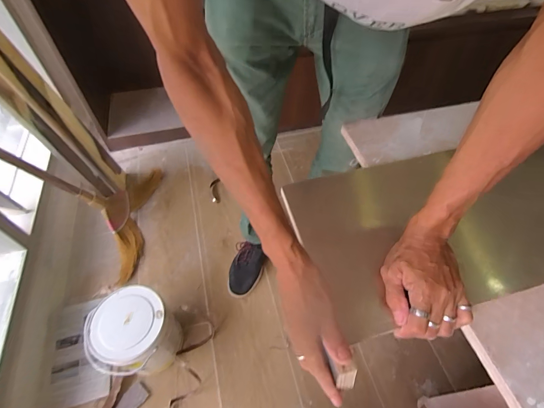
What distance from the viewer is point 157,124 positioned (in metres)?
1.328

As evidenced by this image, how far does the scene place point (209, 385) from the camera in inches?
31.45

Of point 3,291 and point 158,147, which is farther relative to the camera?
point 158,147

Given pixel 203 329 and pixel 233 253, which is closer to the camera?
pixel 203 329

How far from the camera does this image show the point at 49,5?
0.972 meters

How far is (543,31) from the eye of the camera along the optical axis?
24.5 cm

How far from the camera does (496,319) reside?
381 mm

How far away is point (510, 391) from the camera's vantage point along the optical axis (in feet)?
1.094

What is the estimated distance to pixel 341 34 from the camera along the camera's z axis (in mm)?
470

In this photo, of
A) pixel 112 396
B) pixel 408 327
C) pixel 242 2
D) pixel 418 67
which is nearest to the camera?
pixel 408 327

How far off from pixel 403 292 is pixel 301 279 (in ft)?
0.408

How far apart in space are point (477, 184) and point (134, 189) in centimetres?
112.2

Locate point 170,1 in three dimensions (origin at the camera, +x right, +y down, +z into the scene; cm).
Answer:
(-8.1, -16.2, 24.2)

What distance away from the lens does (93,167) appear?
3.361ft

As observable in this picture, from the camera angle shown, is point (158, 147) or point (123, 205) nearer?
point (123, 205)

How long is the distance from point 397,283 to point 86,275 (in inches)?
40.39

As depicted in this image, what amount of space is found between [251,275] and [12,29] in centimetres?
121.6

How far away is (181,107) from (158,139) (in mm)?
1093

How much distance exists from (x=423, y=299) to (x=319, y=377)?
0.143 m

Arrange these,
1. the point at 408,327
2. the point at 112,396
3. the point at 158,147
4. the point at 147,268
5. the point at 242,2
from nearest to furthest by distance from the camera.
the point at 408,327 < the point at 242,2 < the point at 112,396 < the point at 147,268 < the point at 158,147

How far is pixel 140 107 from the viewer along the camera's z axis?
51.62 inches

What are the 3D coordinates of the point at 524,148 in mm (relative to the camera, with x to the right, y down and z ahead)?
(238, -53, 285)

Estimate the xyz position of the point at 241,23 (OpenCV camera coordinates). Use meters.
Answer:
(-0.048, -0.288, 0.482)
